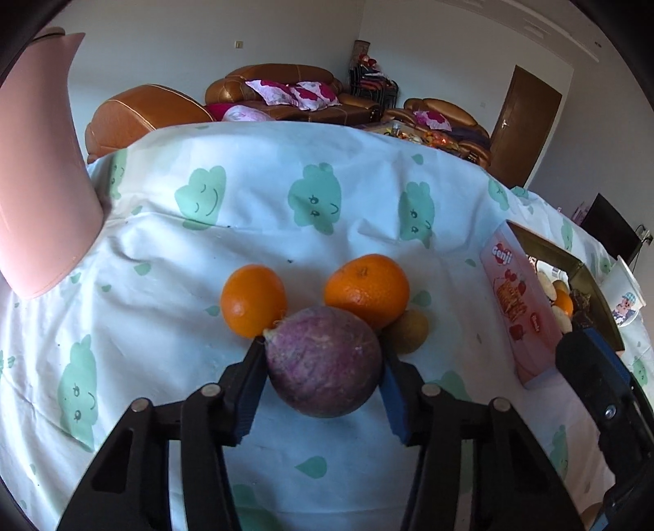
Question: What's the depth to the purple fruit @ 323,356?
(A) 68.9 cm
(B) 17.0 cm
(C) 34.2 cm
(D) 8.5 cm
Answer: (D) 8.5 cm

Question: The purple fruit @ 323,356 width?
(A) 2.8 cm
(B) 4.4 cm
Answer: (B) 4.4 cm

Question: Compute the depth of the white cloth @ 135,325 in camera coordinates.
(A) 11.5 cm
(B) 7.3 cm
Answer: (A) 11.5 cm

